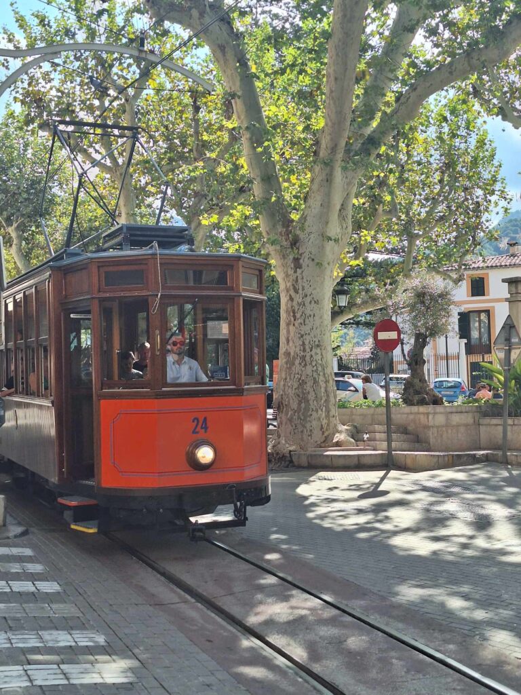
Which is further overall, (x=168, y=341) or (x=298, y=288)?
(x=298, y=288)

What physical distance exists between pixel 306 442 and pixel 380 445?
5.49 ft

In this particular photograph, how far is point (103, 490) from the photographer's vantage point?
8352 millimetres

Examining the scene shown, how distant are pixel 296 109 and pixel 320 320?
638 cm

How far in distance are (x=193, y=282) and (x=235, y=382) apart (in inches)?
42.0

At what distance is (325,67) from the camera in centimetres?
1612

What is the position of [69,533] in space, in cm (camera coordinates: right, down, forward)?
(-218, 213, 986)

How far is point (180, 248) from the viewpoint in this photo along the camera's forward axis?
9.28m

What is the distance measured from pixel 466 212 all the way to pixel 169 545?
20.2m

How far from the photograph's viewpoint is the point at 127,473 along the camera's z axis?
8.24 metres

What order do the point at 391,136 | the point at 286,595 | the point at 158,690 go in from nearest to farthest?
the point at 158,690, the point at 286,595, the point at 391,136

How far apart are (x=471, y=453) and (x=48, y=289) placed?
8367mm

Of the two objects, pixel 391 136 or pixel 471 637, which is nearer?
pixel 471 637

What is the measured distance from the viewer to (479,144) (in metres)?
25.9

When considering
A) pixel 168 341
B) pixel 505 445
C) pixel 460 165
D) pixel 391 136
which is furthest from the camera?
pixel 460 165

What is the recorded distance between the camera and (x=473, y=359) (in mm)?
55500

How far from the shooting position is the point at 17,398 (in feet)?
36.7

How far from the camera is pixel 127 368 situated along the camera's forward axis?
8484 mm

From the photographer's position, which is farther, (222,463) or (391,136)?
(391,136)

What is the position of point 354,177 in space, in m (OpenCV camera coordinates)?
(1.71, -3.10, 15.73)

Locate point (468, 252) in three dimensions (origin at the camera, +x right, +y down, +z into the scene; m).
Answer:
(6.69, -3.05, 27.78)

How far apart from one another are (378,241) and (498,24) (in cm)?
1351

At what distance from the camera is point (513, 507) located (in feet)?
35.0
